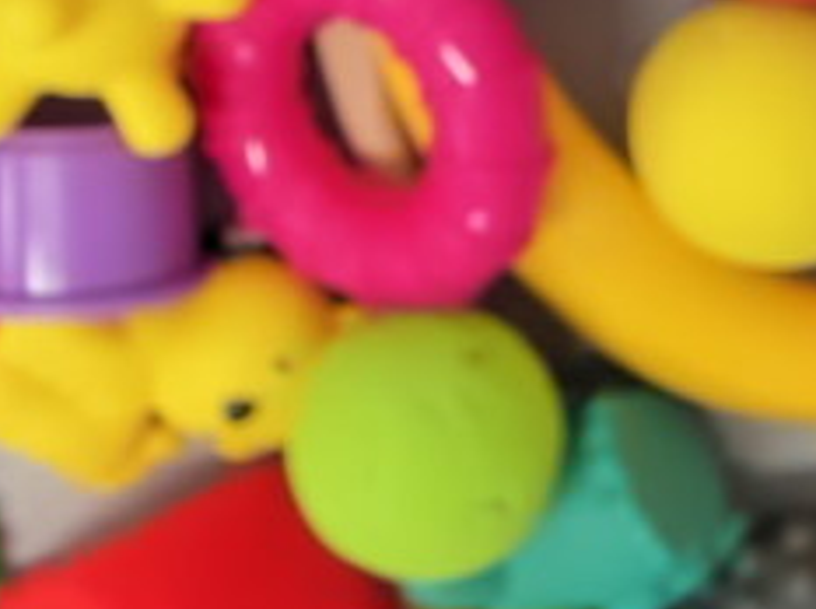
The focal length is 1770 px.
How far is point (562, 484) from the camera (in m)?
0.396
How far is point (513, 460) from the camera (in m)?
0.373
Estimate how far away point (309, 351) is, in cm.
40.4
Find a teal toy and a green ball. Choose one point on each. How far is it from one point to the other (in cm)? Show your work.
Teal toy: pixel (642, 526), depth ≈ 38.8 cm
Green ball: pixel (432, 428), depth ≈ 36.8 cm
Gap in the image plane ≈ 5.2 cm
Depth gap = 38.8 − 36.8 = 2.0 cm
Total distance = √(gap in the image plane² + depth gap²) = √(5.2² + 2.0²) = 5.6 cm
